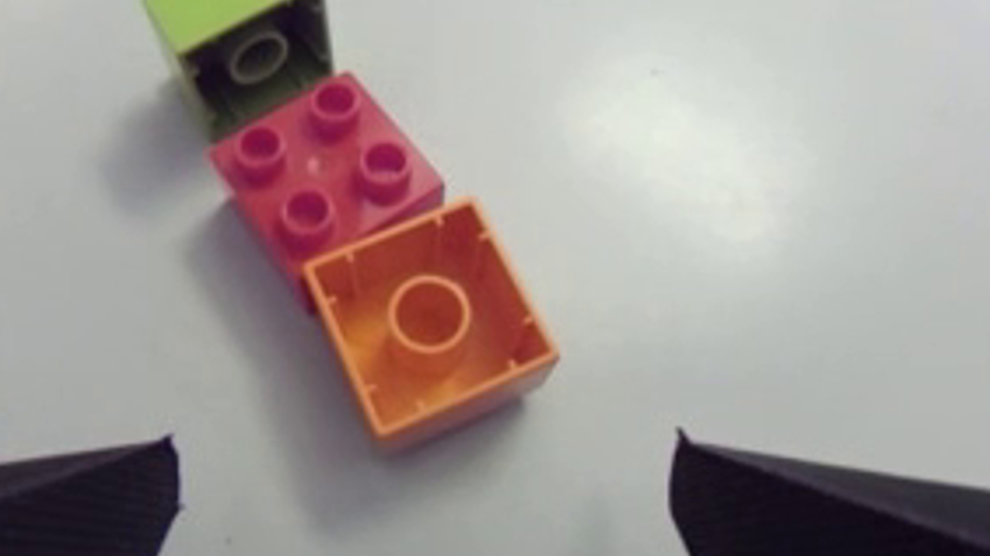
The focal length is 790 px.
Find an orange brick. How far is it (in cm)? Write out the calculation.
Pixel: (435, 330)
Opposite edges: (340, 363), (515, 284)
Span in the image = √((515 − 340)² + (363 − 284)²) = 192 px
Physical span ≈ 3.2 cm
Depth = focal length × physical span ÷ span in the image = 790 × 3.2 ÷ 192 = 13.2 cm
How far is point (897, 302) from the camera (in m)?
0.152
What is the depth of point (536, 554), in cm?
13.2
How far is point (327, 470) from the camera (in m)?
0.138
